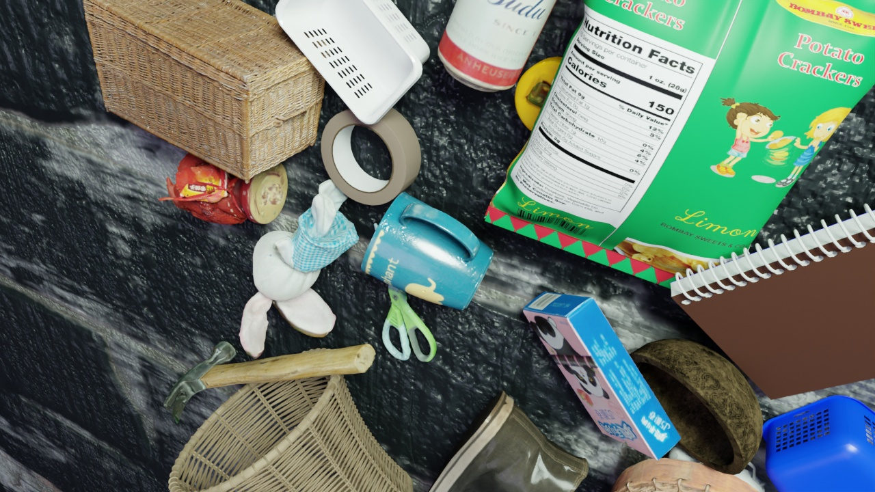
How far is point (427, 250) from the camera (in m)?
0.531
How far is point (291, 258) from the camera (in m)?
0.617
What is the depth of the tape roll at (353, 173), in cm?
59.6
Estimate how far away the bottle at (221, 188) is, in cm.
66.1
